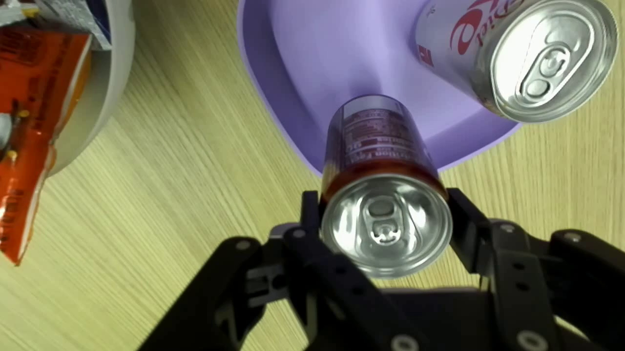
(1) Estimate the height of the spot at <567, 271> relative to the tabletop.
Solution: It's 18 cm up.
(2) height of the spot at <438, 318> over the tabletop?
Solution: It's 20 cm up.
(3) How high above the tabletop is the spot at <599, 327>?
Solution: It's 19 cm up.
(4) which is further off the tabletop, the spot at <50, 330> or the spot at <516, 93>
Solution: The spot at <516, 93> is higher.
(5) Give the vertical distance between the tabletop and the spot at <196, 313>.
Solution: Its height is 20 cm.
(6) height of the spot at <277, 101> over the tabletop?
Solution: It's 2 cm up.
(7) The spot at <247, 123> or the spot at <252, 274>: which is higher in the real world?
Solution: It's the spot at <252, 274>.
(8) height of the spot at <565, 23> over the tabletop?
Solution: It's 11 cm up.
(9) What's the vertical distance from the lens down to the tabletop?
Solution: It's 26 cm up.
